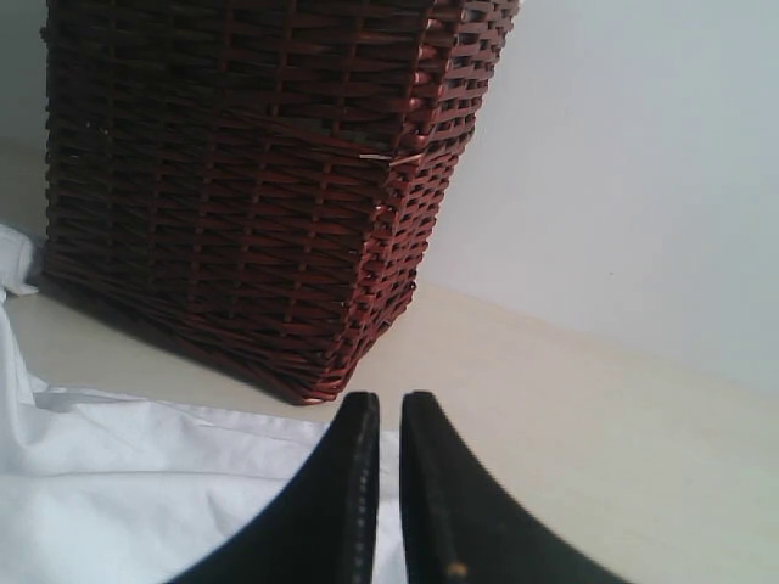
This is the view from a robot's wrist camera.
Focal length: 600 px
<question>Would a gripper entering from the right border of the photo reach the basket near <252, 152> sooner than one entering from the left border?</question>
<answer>no</answer>
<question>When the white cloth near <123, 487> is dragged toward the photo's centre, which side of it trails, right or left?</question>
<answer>left</answer>
